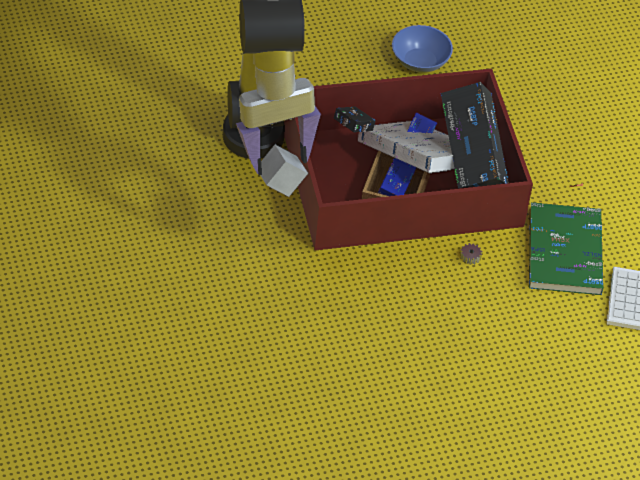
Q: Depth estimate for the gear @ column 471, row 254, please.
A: 4.12 m
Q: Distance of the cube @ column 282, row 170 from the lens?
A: 3.84 m
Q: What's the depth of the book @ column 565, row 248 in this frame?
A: 4.14 m
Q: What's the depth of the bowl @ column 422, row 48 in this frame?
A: 4.48 m
